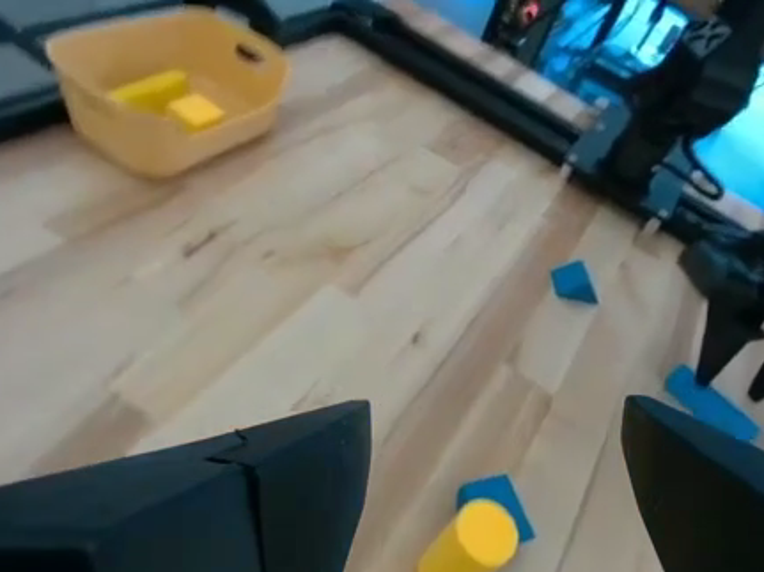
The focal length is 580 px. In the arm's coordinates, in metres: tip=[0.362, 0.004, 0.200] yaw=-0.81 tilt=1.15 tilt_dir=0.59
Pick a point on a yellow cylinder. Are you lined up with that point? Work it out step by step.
Yellow cylinder: pixel (467, 548)
Where the gripper would land if lowered vertically: below the picture
Offset right in the picture ≈ 0.056 m
Offset up in the picture ≈ 0.042 m
Picture right, in the arm's axes = (cos(yaw), sin(yaw)) = (cos(-0.81), sin(-0.81)) = (0.689, -0.724)
Picture up, in the arm's axes = (-sin(yaw), cos(yaw)) = (0.724, 0.689)
Move = offset right * picture right + offset up * picture up = 0.056 * (0.689, -0.724) + 0.042 * (0.724, 0.689) = (0.069, -0.012) m
Goal = tip + move = (0.362, 0.004) + (0.069, -0.012) = (0.431, -0.008) m
Length of the move = sqrt(0.069^2 + (-0.012)^2) = 0.070 m
Lined up (within 0.02 m)? 0.070 >= 0.02, so no
